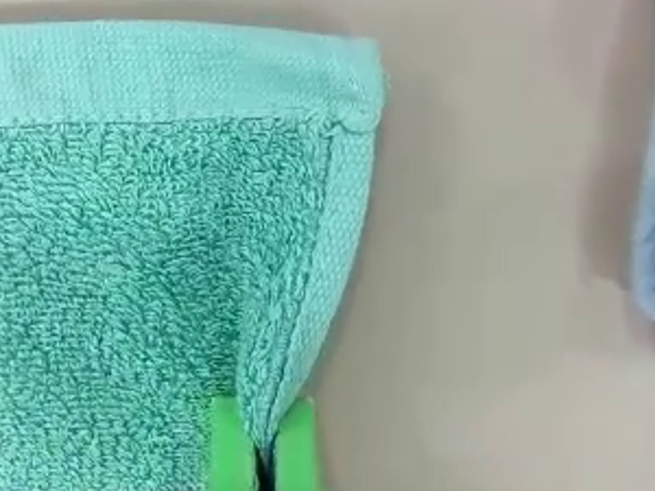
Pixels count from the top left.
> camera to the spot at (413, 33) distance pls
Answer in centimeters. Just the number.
15.1
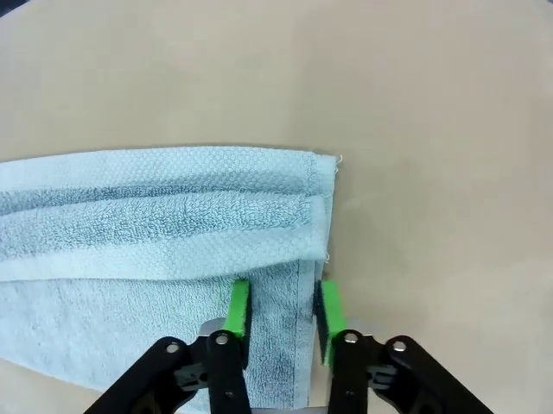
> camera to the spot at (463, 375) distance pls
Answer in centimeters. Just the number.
17.6
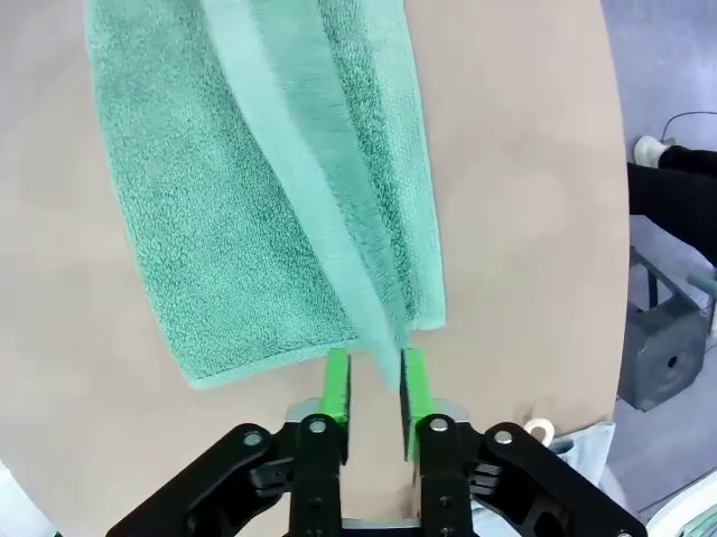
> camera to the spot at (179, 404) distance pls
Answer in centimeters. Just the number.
24.2
